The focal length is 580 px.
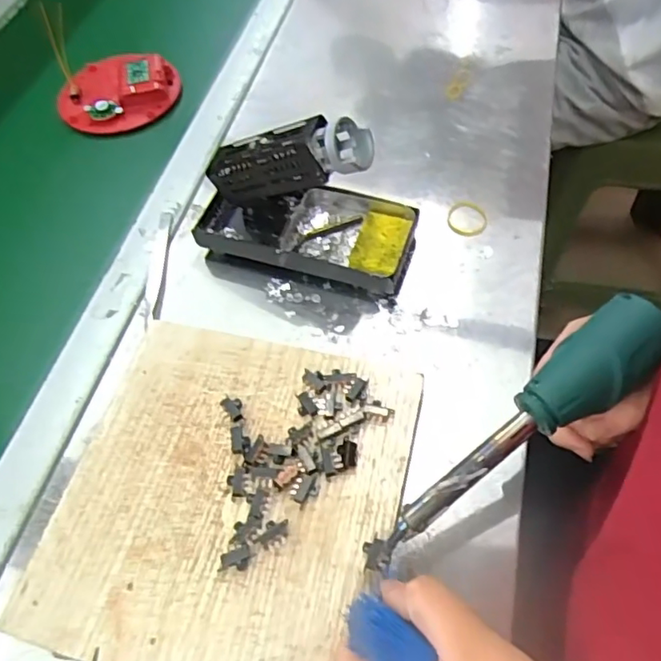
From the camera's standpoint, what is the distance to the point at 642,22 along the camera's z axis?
753 millimetres

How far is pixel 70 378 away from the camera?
1.383ft

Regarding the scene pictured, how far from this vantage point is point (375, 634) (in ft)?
0.881

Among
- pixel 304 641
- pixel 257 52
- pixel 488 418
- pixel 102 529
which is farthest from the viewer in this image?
pixel 257 52

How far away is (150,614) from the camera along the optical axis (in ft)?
1.038

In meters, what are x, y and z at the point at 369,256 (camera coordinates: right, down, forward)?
(0.030, -0.057, 0.444)

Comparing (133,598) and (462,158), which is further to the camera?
(462,158)

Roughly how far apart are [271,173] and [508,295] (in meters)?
0.197

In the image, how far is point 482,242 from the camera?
463mm

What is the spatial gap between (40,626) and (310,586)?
148 mm

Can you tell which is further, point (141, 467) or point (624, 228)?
point (624, 228)

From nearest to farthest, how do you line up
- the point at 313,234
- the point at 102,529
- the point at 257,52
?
1. the point at 102,529
2. the point at 313,234
3. the point at 257,52

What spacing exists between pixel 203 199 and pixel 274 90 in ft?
0.598

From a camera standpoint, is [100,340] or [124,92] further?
[124,92]

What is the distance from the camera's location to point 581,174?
940 mm

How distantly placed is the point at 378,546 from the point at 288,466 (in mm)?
70

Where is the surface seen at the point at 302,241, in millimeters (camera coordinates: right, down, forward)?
(-23, -71, 461)

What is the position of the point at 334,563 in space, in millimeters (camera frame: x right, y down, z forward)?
(2, 131, 326)

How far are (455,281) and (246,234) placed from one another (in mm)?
174

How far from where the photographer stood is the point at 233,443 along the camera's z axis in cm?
36.2

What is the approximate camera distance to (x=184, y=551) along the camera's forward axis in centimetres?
33.4

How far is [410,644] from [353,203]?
12.84 inches

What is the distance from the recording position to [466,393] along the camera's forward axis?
0.405 m
